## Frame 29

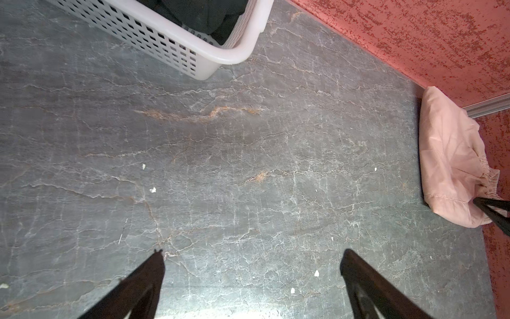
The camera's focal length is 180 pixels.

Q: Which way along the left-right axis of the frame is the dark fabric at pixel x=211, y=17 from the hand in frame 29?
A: Left
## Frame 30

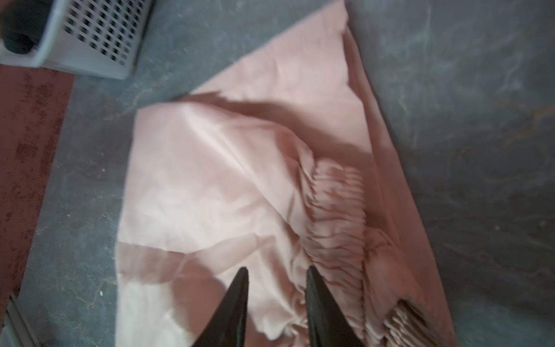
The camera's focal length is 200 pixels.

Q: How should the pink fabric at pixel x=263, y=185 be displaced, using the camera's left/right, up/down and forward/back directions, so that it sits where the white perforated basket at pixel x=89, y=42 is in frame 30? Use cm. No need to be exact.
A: 25 cm to the left / 17 cm up / 14 cm forward
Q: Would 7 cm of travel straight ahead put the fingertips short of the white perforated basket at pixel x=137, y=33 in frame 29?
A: Yes
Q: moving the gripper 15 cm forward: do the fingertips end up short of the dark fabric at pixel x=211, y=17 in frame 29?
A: Yes
